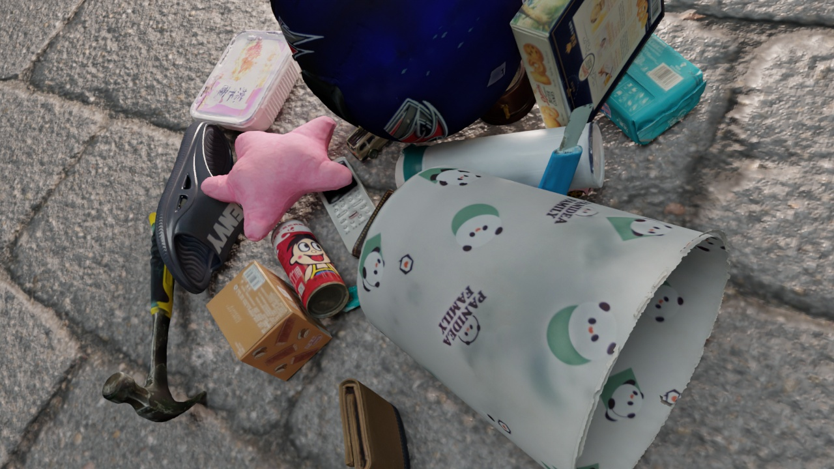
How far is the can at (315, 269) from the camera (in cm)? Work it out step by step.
Edge pixels: (282, 222), (335, 314)
Physical size parallel to the image plane ≈ 12.9 cm
Apparent size = sqrt((335 - 282)^2 + (314 - 222)^2) = 106 px
Focal length ≈ 600 px
Depth = focal length * physical size / apparent size = 600 * 12.9 / 106 = 73.0 cm
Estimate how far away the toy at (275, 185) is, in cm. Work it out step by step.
Edge pixels: (211, 198), (335, 120)
Physical size parallel to the image plane ≈ 19.0 cm
Apparent size = sqrt((335 - 211)^2 + (198 - 120)^2) = 146 px
Depth = focal length * physical size / apparent size = 600 * 19.0 / 146 = 78.1 cm
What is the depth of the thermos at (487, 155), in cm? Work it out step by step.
Edge pixels: (394, 175), (604, 154)
Physical size parallel to the image plane ≈ 22.8 cm
Apparent size = sqrt((604 - 394)^2 + (175 - 154)^2) = 211 px
Depth = focal length * physical size / apparent size = 600 * 22.8 / 211 = 64.8 cm
